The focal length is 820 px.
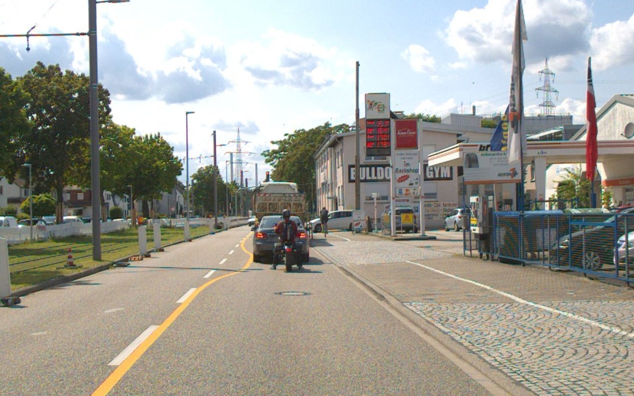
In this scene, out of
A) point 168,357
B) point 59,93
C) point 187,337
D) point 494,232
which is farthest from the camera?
point 59,93

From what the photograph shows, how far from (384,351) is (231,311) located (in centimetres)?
414

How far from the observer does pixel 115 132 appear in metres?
75.6

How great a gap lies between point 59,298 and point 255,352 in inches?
322

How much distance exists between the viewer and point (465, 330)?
1052 centimetres

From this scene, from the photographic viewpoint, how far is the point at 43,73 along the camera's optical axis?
60.3 m

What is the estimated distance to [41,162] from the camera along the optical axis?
179 ft

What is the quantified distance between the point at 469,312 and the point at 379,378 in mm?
4894

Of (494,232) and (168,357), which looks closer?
(168,357)

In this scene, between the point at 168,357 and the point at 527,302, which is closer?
the point at 168,357

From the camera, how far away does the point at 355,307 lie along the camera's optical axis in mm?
13437

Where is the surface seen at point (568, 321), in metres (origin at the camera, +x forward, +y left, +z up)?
(10.78, -3.28, -1.54)

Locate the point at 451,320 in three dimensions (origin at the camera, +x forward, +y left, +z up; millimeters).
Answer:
(11601, -1887, -1638)

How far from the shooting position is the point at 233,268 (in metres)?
23.6

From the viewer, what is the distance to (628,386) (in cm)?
696

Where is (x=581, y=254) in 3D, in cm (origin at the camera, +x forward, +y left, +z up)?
(1684, -537, -109)

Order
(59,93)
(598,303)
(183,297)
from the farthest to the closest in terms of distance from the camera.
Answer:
(59,93) > (183,297) > (598,303)

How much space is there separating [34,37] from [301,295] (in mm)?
17258

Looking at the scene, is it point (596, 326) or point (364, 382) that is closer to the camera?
point (364, 382)

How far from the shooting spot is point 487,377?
7830 mm

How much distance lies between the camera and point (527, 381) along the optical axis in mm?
7357

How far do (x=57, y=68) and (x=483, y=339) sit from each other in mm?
55233

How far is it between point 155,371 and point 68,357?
1.38 metres
